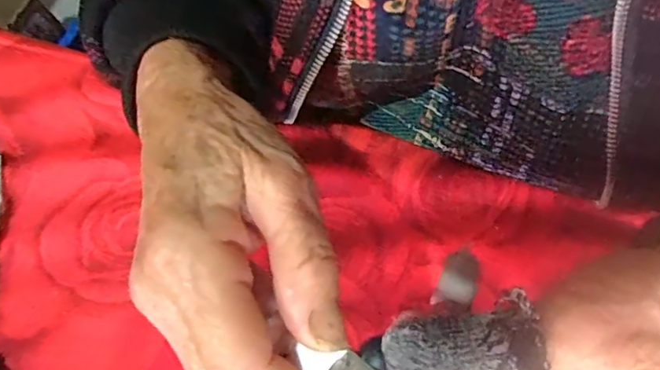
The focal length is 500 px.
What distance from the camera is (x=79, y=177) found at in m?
0.284

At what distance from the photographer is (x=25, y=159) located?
0.289 m

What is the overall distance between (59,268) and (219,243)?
0.524ft

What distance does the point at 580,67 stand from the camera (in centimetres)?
18.7

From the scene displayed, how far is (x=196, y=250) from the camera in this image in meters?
0.146

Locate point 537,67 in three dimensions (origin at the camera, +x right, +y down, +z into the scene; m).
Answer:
(0.085, -0.047, 0.200)

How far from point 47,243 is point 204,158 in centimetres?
15.4

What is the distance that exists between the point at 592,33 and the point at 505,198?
111 millimetres

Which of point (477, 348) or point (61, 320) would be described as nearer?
point (477, 348)

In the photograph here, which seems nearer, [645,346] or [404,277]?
[645,346]

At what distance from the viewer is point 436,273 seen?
10.20 inches

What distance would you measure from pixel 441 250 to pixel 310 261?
12.8 cm

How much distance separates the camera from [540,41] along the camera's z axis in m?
0.191

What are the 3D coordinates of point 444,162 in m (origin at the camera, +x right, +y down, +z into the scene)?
(0.064, -0.012, 0.274)

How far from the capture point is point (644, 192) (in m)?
0.242

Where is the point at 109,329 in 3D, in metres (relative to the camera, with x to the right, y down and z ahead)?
(-0.109, 0.073, 0.258)

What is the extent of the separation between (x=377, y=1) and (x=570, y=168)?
118 millimetres

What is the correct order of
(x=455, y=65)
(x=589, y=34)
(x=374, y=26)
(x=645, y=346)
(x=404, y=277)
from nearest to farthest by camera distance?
(x=645, y=346)
(x=589, y=34)
(x=374, y=26)
(x=455, y=65)
(x=404, y=277)

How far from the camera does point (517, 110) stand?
224mm

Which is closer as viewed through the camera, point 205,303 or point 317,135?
point 205,303

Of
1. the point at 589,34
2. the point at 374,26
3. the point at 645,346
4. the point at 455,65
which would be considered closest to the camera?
the point at 645,346

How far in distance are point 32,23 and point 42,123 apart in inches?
16.63

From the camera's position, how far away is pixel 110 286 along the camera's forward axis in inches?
10.43
